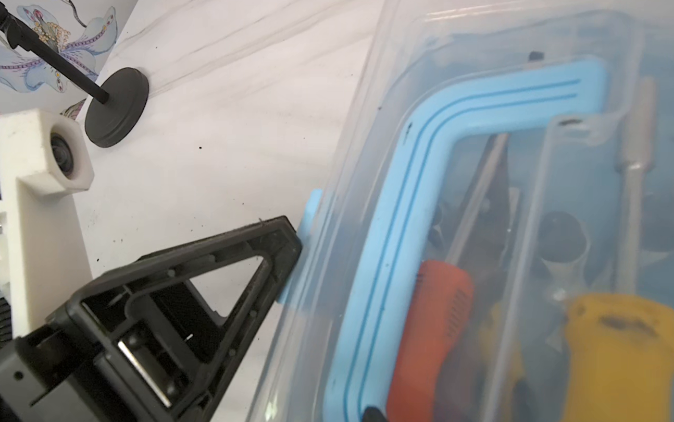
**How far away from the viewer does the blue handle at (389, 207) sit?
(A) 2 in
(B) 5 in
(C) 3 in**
B

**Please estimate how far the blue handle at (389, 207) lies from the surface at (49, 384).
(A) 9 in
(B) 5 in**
B

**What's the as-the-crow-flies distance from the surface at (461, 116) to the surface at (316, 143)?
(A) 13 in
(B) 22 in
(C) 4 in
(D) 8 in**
D

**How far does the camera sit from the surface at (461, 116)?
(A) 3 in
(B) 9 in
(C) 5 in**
C

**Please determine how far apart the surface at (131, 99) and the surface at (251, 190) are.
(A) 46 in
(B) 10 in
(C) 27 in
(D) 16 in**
B

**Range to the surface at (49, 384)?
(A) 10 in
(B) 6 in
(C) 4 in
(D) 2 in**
C

